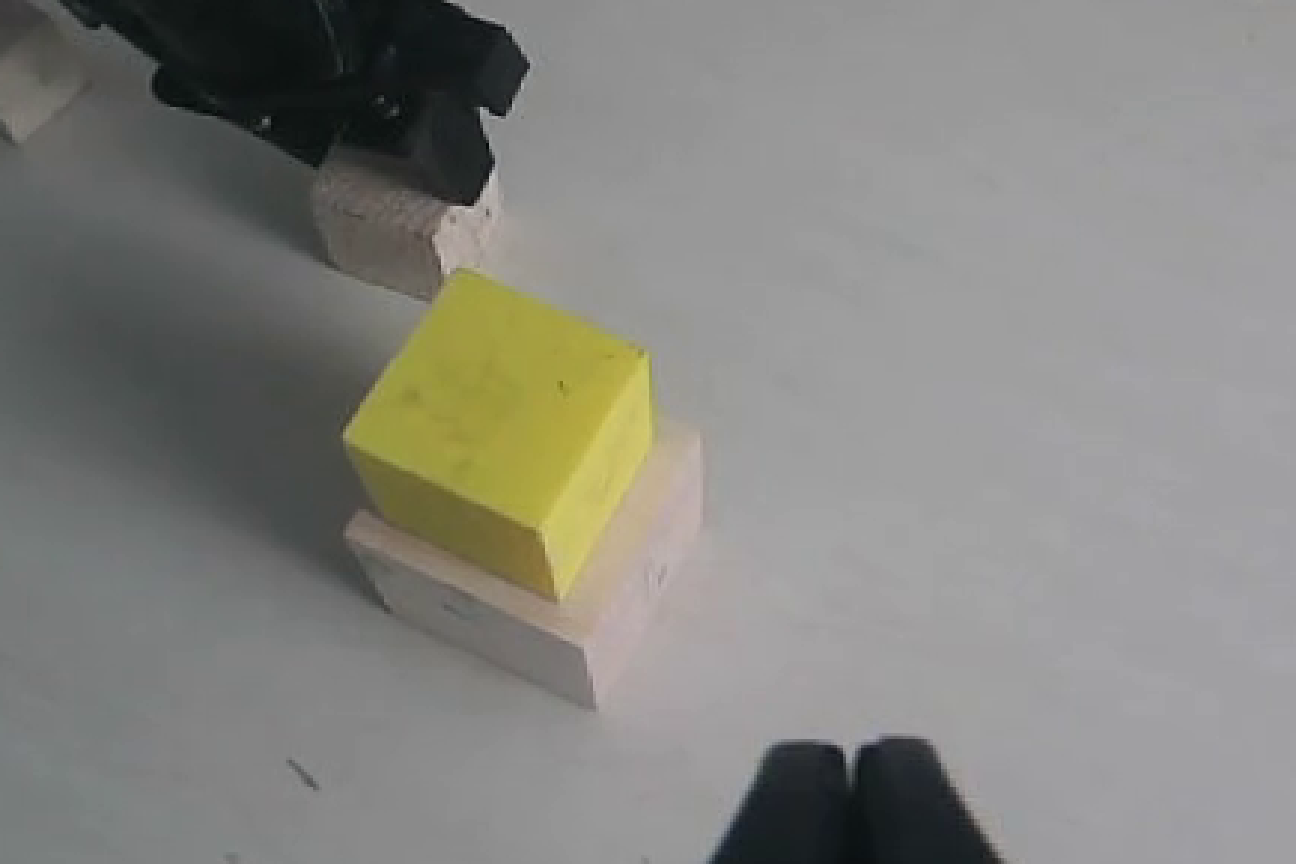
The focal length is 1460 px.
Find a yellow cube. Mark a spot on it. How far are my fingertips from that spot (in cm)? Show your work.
Where the fingertips would meet: at (849, 855), depth ≈ 12.0 cm
Yellow cube: at (502, 439), depth ≈ 39.4 cm
Forward = object depth − fingertip depth = 39.4 − 12.0 = 27.4 cm
Right of the fingertips ≈ -9.0 cm
Down from the fingertips ≈ -3.5 cm
Straight-line distance = √(forward² + right² + down²) = √(27.4² + (-9.0)² + (-3.5)²) = 29.1 cm
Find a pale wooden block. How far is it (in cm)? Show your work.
Pixel: (391, 233)
Opposite edges: (314, 212), (493, 242)
Size in the image = √((493 − 314)² + (242 − 212)²) = 181 px
Physical size ≈ 6.7 cm
Distance from the camera = focal length × physical size / size in the image = 1460 × 6.7 / 181 = 54.0 cm
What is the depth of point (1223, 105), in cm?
63.8
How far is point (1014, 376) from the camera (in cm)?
57.2
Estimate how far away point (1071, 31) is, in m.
0.650
